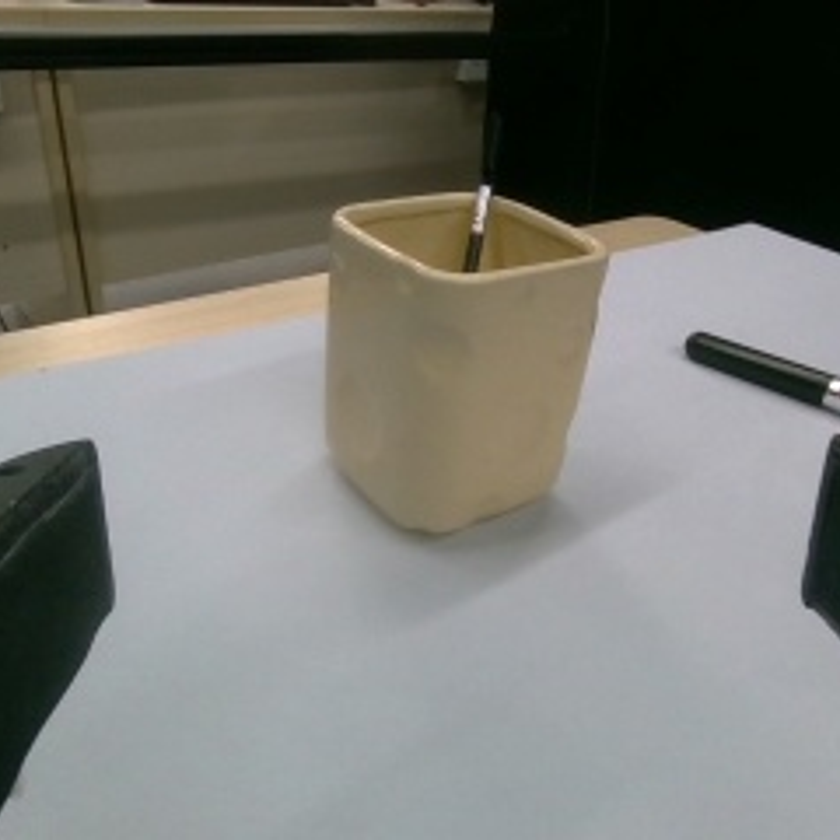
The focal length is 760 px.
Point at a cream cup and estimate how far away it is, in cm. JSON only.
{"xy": [463, 362], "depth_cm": 24.6}
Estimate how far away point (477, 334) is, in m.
0.24
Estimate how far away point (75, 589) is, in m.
0.08
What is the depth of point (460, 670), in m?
0.24
